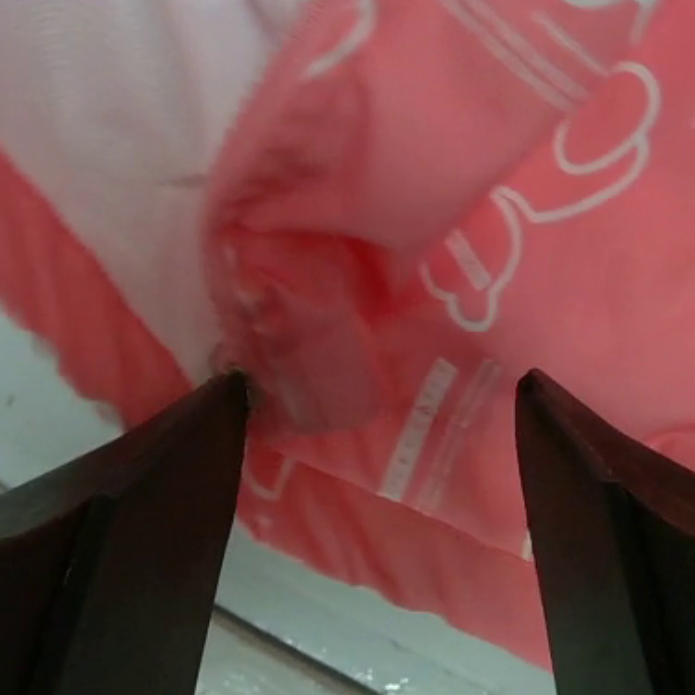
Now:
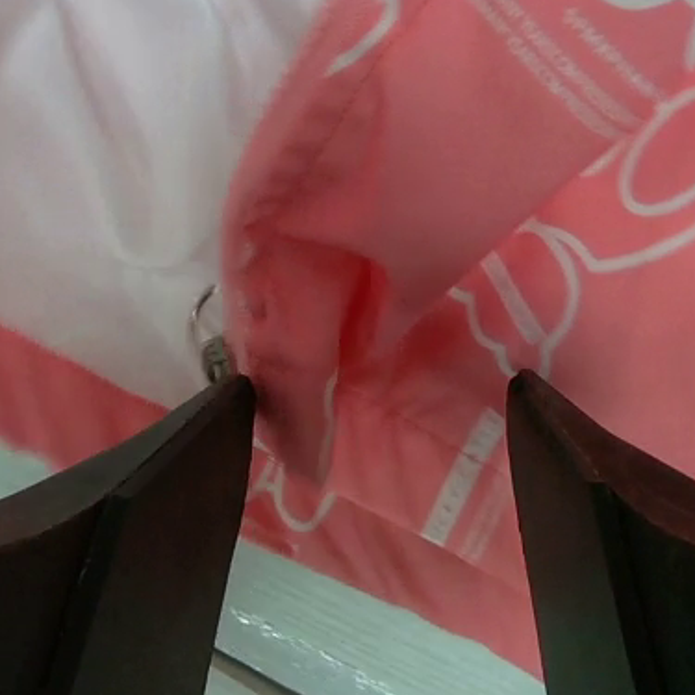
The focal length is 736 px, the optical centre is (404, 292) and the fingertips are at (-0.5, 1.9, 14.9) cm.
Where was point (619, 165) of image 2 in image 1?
[555, 133]
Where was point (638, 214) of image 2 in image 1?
[571, 172]
